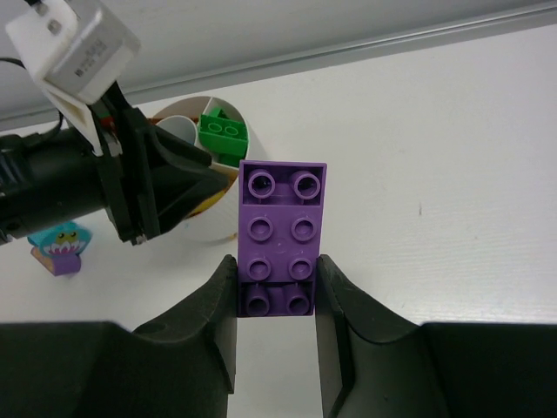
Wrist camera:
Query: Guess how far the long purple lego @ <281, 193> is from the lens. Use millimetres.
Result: 133 millimetres.
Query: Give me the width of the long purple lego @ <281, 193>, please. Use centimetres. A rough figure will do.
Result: 3 centimetres.
